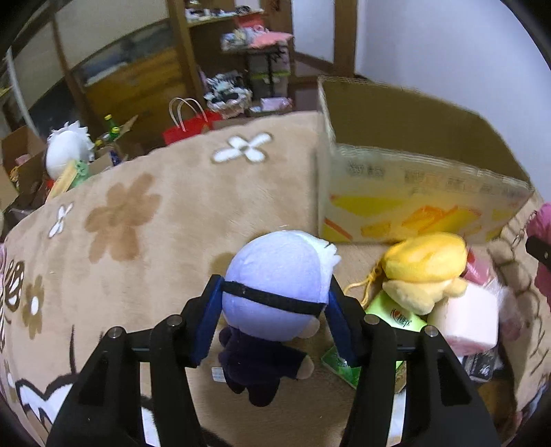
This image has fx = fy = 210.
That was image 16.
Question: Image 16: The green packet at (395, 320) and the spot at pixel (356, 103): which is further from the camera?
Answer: The spot at pixel (356, 103)

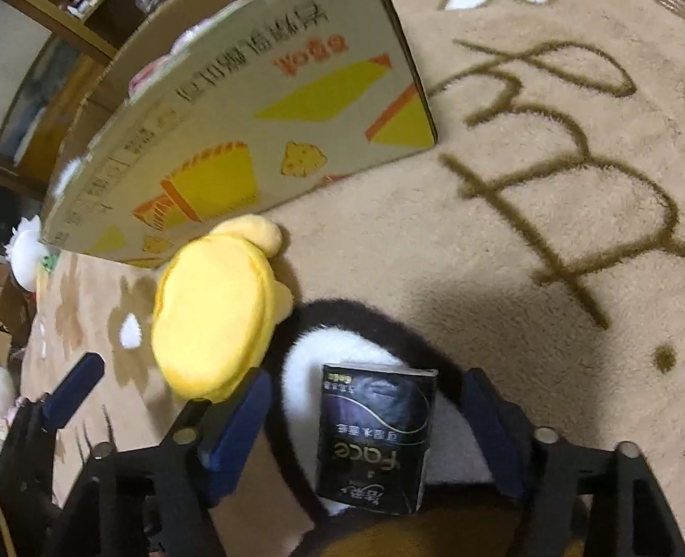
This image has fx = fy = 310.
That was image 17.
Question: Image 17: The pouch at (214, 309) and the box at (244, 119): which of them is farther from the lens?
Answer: The pouch

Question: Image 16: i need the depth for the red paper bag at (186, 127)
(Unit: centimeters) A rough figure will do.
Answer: About 68 centimeters

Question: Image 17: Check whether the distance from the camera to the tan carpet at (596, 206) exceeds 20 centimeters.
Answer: No

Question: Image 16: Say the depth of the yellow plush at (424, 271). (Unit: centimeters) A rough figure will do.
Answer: About 11 centimeters

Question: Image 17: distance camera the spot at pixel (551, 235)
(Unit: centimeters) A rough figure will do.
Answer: About 11 centimeters

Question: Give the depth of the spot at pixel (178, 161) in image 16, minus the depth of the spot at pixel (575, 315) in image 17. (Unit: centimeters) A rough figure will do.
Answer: 20 centimeters

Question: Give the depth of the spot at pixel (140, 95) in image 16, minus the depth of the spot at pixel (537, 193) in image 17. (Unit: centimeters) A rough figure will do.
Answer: 78 centimeters

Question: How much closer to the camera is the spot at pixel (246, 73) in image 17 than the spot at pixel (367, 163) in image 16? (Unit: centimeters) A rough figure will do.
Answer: 3 centimeters

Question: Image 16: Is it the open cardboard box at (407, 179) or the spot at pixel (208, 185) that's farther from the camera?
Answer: The spot at pixel (208, 185)

